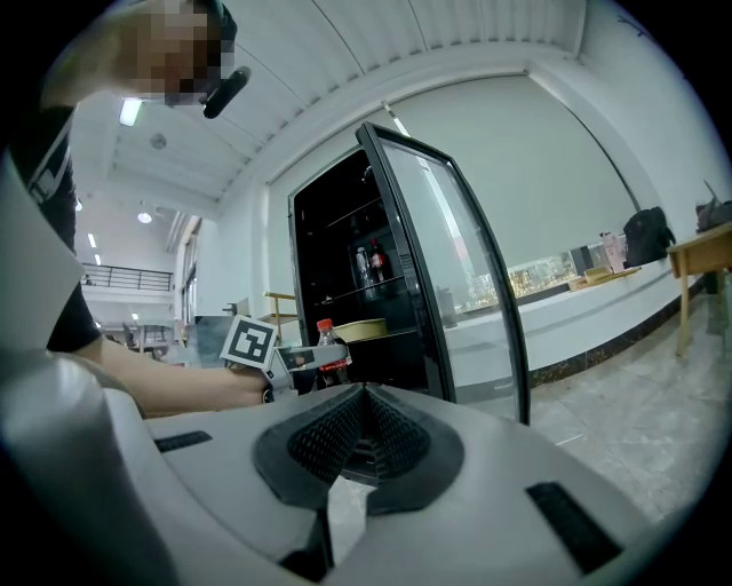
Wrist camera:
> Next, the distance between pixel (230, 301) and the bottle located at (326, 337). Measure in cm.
207.2 centimeters
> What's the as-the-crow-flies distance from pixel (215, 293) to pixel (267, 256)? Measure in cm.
112.8 centimeters
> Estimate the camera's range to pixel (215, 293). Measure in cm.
199.2 centimeters
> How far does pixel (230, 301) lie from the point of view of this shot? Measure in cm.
172.4 centimeters
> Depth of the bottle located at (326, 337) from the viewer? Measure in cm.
30.8 centimeters
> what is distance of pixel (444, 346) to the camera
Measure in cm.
27.4 centimeters
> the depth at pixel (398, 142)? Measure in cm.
42.7 centimeters
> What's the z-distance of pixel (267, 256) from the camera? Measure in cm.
174.8 centimeters
